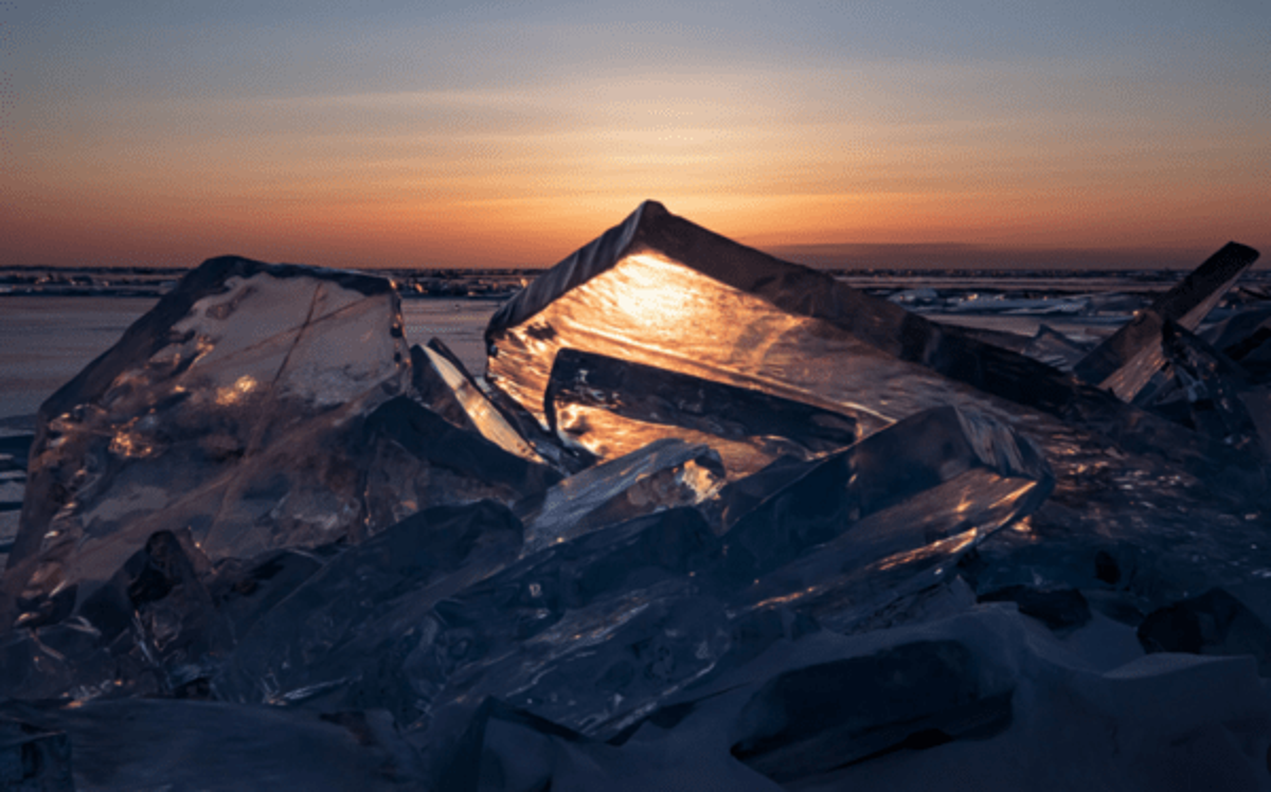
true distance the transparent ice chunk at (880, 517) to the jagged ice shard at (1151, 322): 5 feet.
